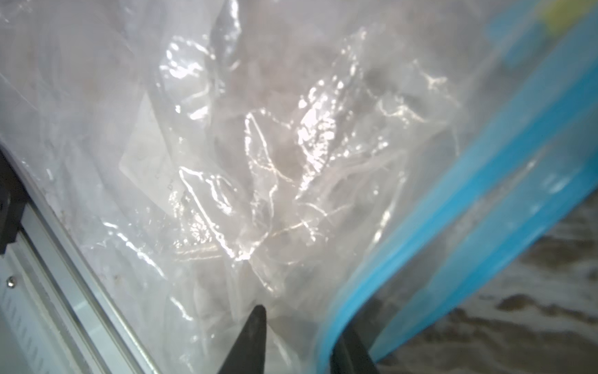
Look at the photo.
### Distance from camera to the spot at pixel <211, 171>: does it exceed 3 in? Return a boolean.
true

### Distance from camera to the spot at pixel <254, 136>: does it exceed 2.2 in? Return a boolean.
true

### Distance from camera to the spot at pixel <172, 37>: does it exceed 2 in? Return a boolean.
true

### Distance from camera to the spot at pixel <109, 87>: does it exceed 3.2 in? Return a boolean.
true

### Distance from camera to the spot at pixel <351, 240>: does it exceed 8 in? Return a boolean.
false

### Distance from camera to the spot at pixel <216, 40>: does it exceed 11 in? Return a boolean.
false

